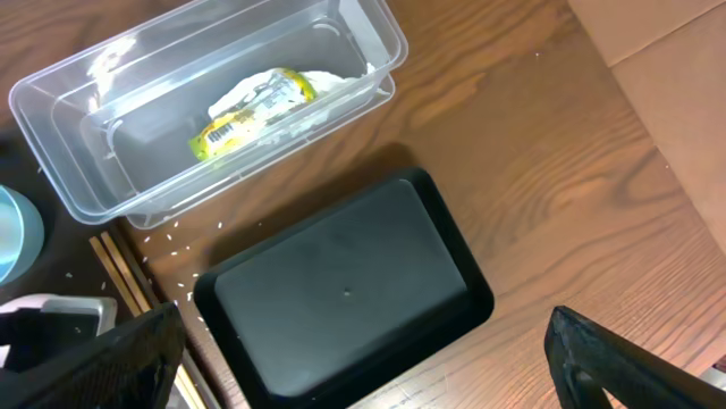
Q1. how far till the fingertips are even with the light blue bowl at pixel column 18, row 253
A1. 20.9 centimeters.

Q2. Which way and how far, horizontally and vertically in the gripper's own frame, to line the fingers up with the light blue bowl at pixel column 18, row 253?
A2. 31.2 centimeters to the left and 10.9 centimeters down.

